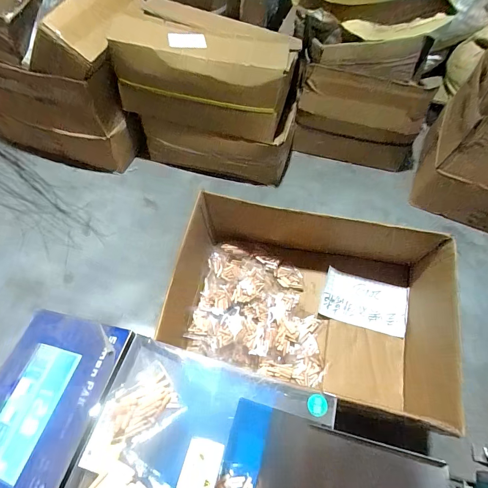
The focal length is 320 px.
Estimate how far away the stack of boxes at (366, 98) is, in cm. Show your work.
Opposite edges: (297, 103), (430, 102)
True size ≈ 41.7 cm
Size in the image = sqrt((430 - 297)^2 + (103 - 102)^2) = 133 px
Distance from the camera = focal length * true size / size in the image = 320 * 41.7 / 133 = 100.3 cm
